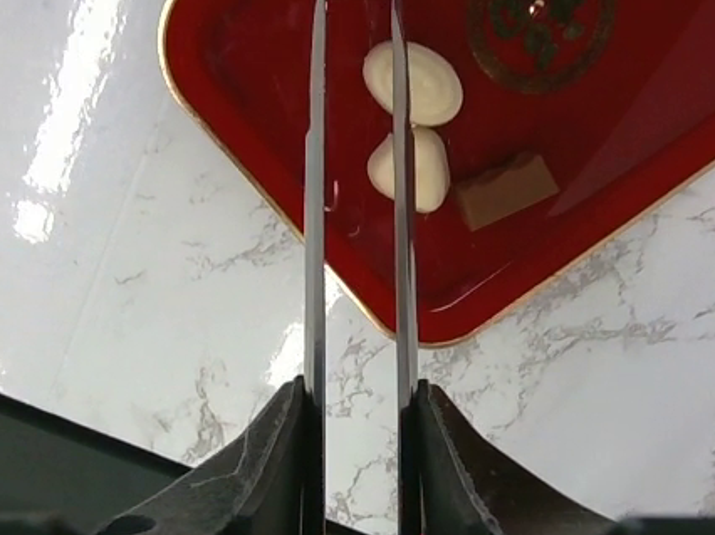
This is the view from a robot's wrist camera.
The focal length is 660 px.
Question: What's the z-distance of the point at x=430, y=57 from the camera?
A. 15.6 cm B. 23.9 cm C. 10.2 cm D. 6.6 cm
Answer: B.

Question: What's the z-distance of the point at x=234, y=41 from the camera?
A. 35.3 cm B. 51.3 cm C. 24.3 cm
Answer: C.

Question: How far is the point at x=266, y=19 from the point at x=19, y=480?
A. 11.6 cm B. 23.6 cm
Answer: B.

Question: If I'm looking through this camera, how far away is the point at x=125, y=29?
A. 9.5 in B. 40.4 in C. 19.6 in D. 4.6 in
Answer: A.

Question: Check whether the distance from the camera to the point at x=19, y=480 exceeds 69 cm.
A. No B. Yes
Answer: A.

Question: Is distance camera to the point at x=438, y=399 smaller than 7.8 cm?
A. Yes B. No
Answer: B.

